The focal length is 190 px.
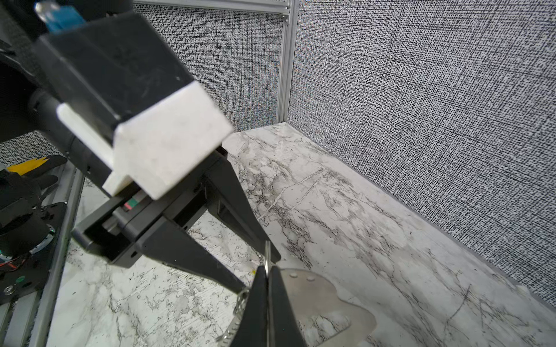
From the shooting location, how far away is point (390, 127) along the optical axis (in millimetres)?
534

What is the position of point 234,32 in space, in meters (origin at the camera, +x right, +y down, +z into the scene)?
(-0.122, -0.432, 0.668)

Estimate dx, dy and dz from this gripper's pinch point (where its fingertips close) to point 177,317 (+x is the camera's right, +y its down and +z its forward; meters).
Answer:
(-0.139, 0.165, 0.201)

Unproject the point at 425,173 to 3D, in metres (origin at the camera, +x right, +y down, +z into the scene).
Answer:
(0.390, 0.018, 0.487)

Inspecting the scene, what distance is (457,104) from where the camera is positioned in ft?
1.34

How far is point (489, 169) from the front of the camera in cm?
39.0

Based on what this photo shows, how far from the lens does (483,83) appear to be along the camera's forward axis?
0.37m

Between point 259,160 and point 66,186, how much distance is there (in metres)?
0.50

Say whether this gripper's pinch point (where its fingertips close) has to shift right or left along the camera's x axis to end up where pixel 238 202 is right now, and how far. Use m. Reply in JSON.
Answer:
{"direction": "left", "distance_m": 0.021}

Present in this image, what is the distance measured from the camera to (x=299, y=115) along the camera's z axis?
0.84m

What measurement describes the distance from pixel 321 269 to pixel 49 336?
41.6 cm

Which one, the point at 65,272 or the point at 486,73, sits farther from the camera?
the point at 486,73

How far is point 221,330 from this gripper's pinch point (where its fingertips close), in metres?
0.27

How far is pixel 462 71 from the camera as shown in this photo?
38.8cm

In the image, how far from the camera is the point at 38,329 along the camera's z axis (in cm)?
27.6

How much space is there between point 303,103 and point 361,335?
70.0cm

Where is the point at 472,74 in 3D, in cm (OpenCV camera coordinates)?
(39.6, -16.7, 37.8)

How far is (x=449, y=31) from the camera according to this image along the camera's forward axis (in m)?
0.39

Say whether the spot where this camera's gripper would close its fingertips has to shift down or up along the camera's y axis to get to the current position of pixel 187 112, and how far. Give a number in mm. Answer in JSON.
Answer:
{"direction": "up", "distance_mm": 67}

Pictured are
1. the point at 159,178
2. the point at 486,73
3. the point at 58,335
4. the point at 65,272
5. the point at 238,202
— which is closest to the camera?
the point at 159,178

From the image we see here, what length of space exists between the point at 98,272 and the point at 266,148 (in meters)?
0.51

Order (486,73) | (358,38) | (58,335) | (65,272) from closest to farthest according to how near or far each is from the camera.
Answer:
(58,335) → (65,272) → (486,73) → (358,38)

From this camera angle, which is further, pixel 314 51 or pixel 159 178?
pixel 314 51

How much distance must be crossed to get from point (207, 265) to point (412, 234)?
1.599 feet

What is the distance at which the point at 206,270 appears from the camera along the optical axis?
117 millimetres

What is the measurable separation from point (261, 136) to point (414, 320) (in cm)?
62.3

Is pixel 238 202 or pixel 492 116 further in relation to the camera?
pixel 492 116
